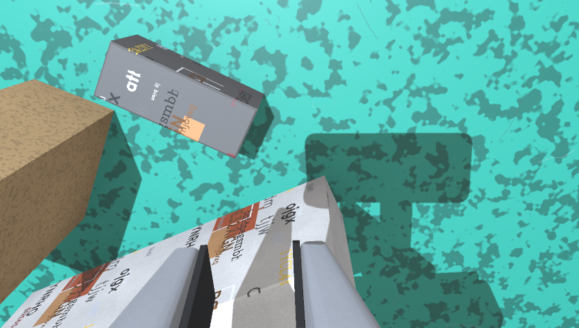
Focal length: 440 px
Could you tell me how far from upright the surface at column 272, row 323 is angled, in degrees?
90
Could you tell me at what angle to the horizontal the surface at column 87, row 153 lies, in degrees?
90
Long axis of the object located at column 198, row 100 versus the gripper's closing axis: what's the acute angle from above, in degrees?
28
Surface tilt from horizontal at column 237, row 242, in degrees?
90
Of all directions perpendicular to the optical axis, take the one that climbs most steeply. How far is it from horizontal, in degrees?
21
